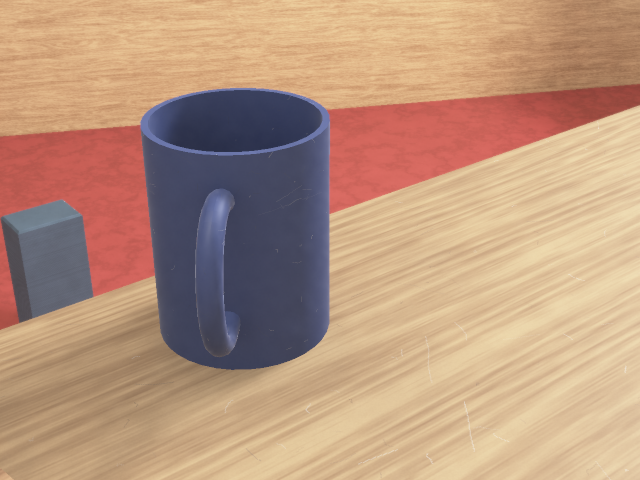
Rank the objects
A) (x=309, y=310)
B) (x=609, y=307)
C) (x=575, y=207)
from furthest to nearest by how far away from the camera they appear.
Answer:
(x=575, y=207) → (x=609, y=307) → (x=309, y=310)

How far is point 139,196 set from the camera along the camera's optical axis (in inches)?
92.02

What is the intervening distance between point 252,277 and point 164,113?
82mm

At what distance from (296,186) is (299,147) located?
0.016m

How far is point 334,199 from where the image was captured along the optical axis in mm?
2319

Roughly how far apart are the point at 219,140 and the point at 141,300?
8.5 cm

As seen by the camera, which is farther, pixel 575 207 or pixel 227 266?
pixel 575 207

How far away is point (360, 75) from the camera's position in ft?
9.377

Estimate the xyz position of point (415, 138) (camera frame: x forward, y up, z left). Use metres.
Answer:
(2.674, 0.290, -0.272)

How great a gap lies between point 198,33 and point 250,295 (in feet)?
7.921

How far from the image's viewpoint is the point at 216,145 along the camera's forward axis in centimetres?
42.0

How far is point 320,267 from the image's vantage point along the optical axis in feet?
1.288

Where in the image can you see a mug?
(258, 227)

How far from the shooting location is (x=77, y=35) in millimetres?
2614

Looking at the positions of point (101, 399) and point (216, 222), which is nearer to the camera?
point (216, 222)

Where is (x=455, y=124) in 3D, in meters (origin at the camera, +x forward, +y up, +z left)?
(2.771, 0.341, -0.400)

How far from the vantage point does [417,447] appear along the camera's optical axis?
1.142 ft

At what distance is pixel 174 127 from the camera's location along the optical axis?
15.87 inches
